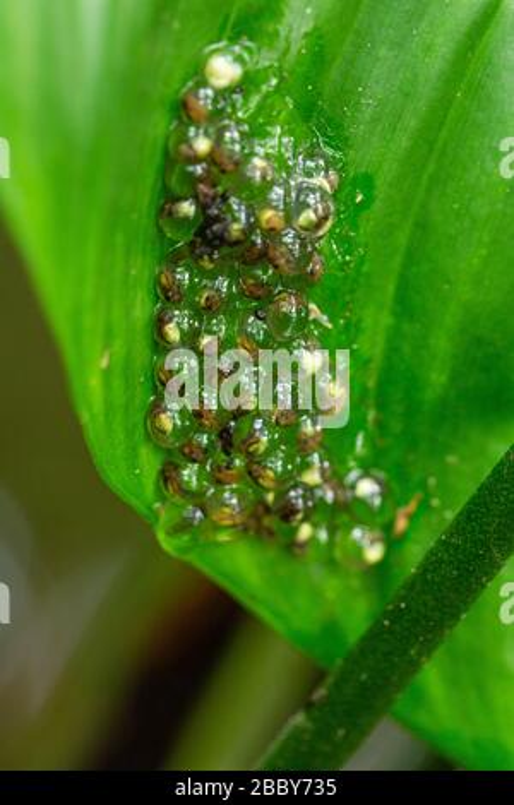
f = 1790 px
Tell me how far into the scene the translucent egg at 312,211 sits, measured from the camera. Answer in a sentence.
The estimated depth of the translucent egg at 312,211 from the camera is 5 inches.
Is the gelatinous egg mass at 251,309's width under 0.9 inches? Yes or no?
yes
